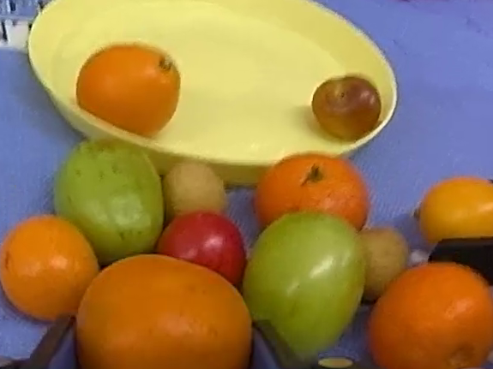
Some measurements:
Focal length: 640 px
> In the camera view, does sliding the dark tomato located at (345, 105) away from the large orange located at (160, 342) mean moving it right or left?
Right.
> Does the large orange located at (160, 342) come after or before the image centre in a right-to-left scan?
After.
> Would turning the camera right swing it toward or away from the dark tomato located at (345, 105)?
Toward.
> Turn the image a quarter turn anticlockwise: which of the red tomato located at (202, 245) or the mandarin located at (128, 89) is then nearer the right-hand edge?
The red tomato.
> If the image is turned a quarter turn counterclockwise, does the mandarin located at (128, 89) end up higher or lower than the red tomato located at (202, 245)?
Lower.
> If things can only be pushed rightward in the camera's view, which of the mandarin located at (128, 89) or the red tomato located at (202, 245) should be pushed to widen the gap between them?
The red tomato.
